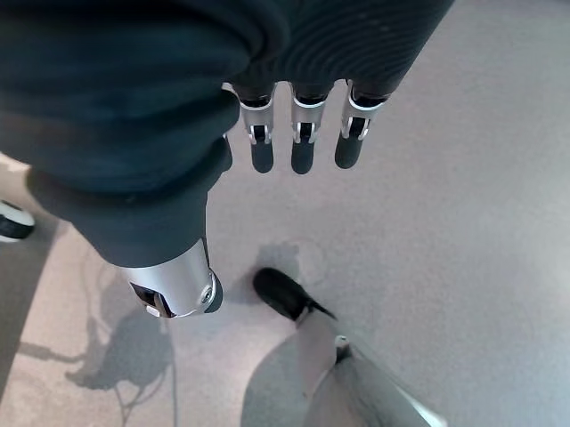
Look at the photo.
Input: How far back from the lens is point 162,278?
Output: 4.9 inches
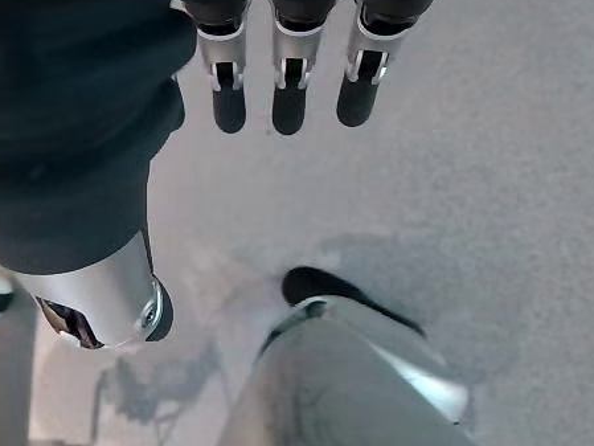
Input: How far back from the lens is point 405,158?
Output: 23.5 inches
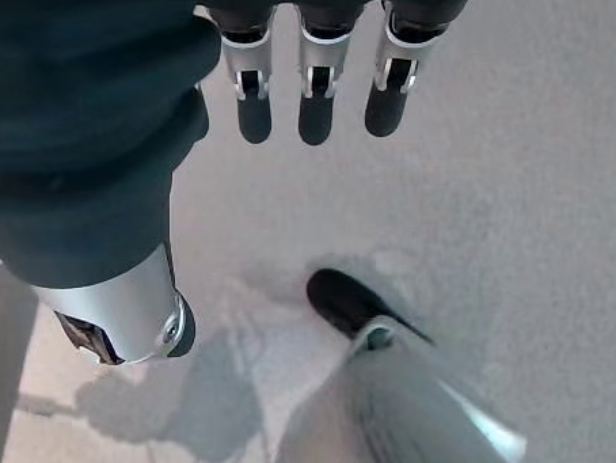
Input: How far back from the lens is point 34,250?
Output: 3.4 inches
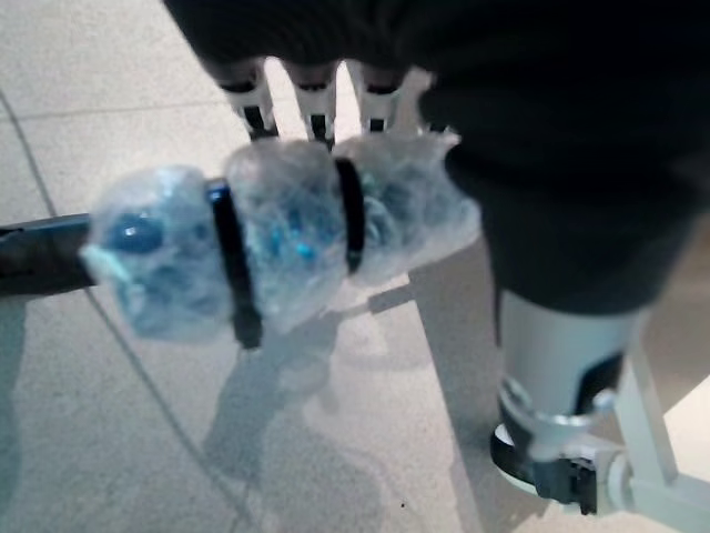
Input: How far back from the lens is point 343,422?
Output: 16.2 inches
